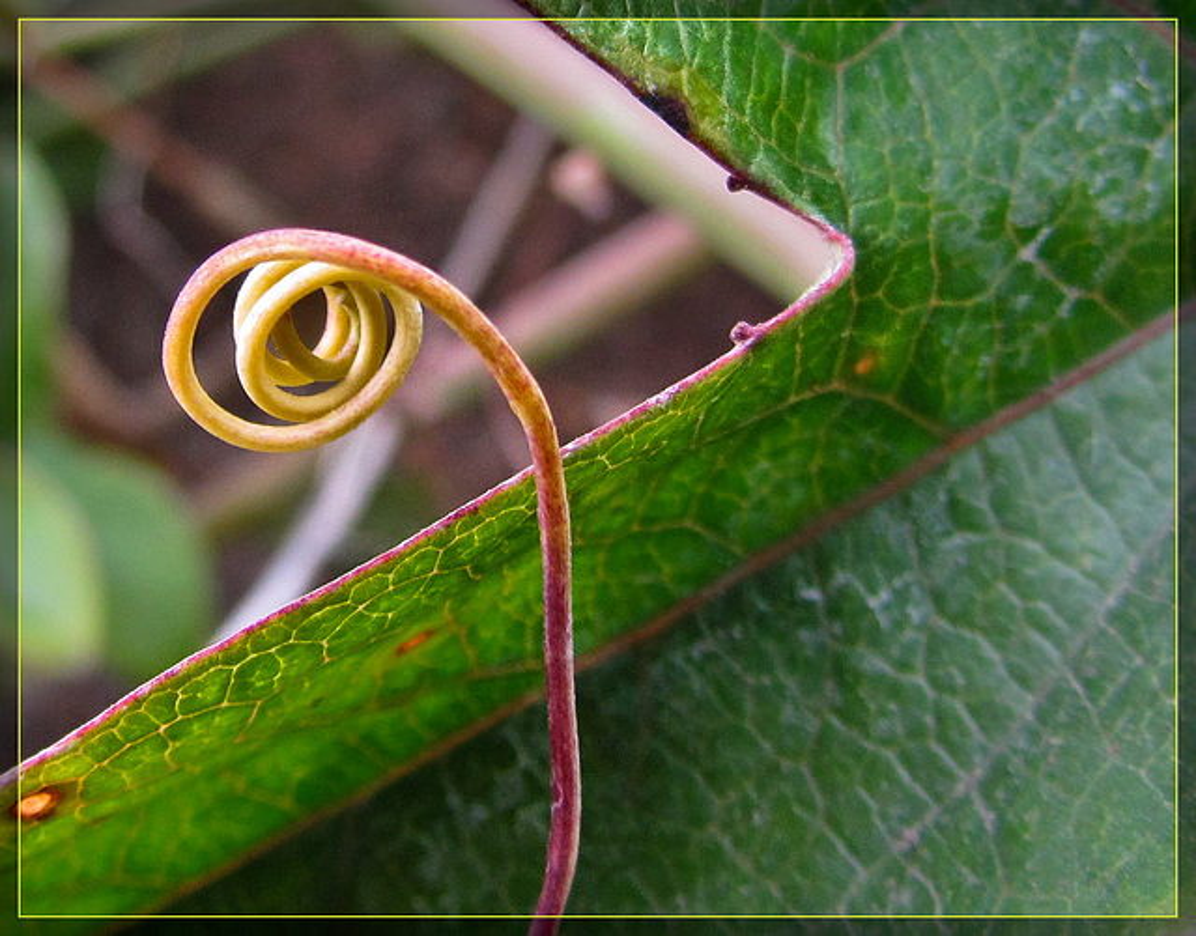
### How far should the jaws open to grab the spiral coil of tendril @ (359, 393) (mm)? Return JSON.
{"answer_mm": 9}

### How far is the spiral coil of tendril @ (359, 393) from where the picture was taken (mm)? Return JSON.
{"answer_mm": 65}

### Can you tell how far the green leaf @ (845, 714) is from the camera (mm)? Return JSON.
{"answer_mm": 74}

